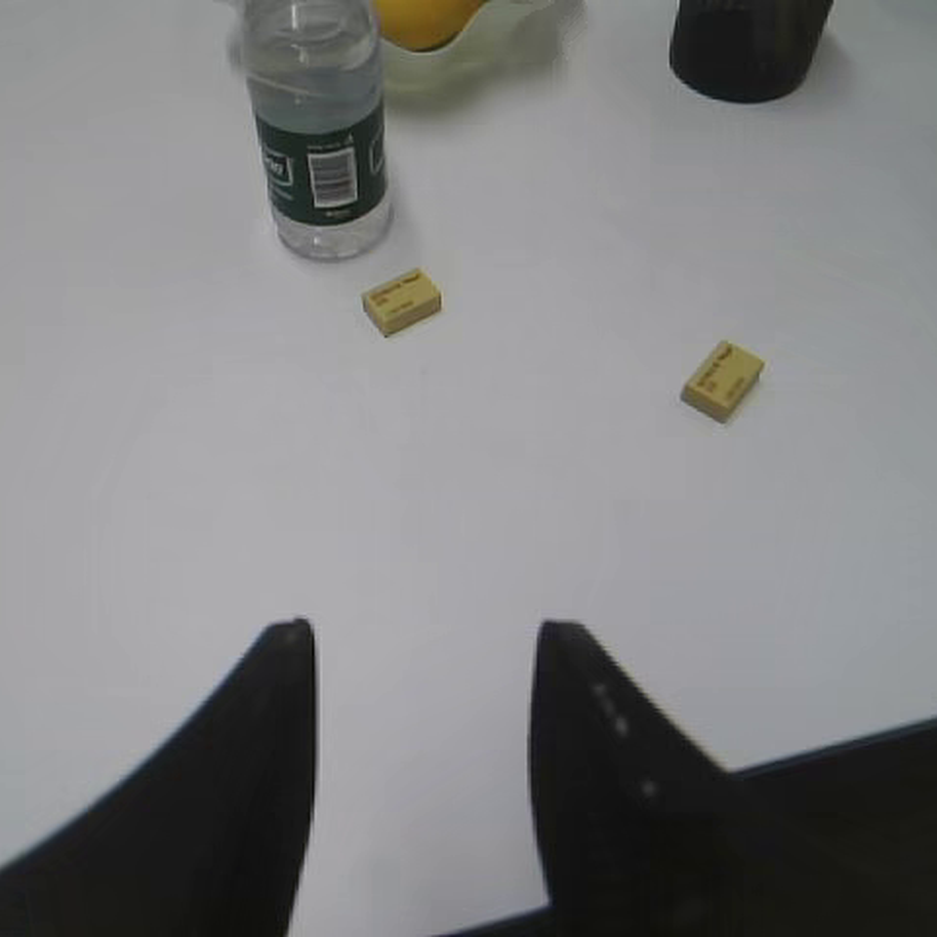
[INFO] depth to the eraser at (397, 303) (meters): 0.440
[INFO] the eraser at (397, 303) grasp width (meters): 0.022
